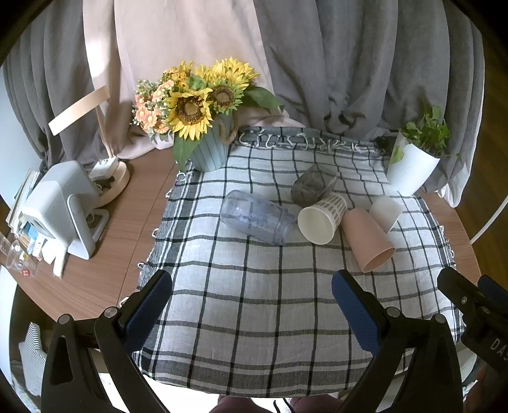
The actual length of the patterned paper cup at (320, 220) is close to 9.7 cm.
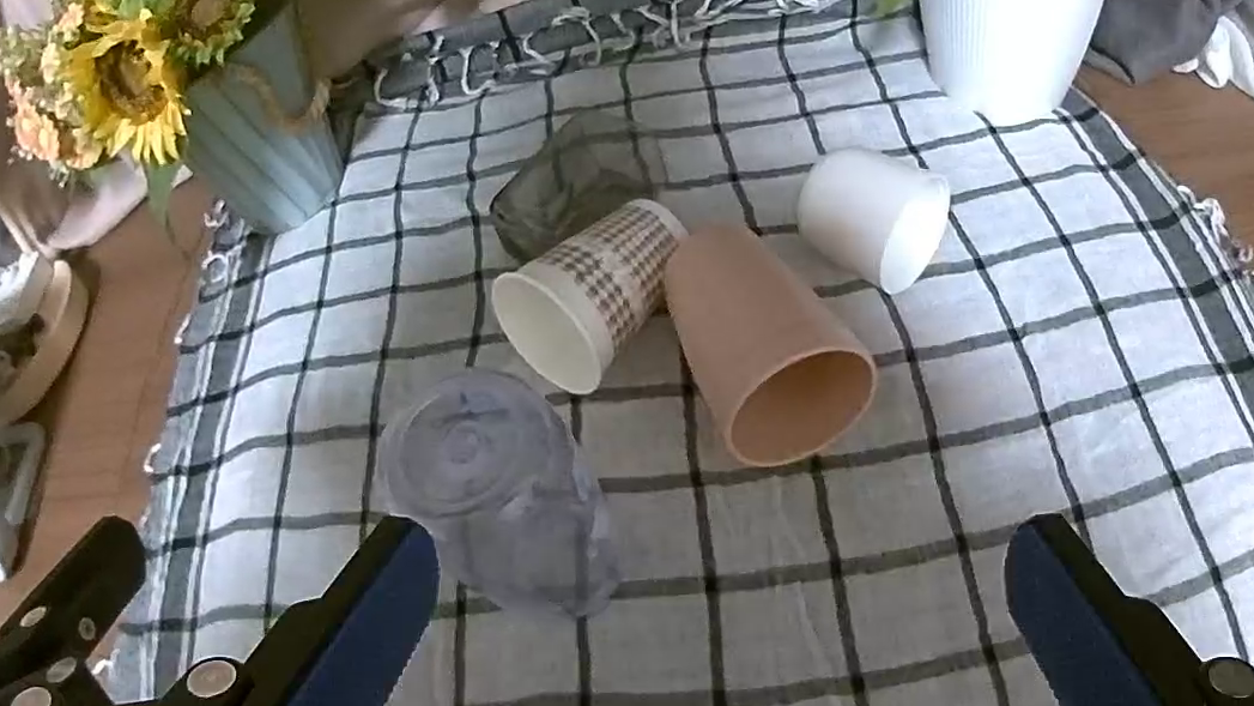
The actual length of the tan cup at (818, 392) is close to 11.9 cm.
